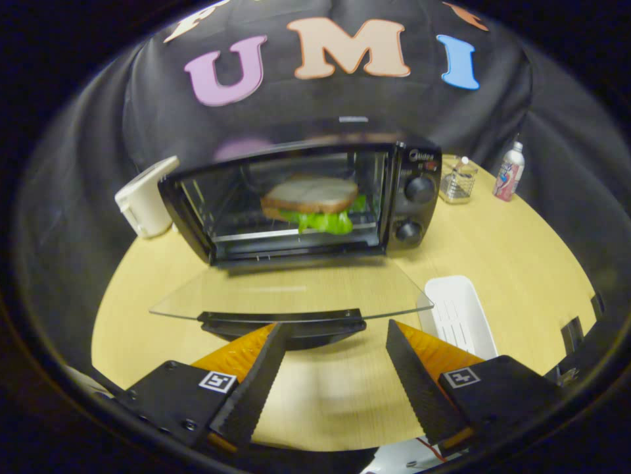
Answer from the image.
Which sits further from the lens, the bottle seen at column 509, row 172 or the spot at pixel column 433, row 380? the bottle seen at column 509, row 172
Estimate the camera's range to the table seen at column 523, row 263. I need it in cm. 25.5 cm
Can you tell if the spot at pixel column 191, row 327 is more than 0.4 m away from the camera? no
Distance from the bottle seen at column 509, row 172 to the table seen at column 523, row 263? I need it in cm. 30.6 cm
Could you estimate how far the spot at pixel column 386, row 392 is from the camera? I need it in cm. 16.4 cm
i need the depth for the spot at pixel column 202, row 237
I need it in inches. 10.8 in
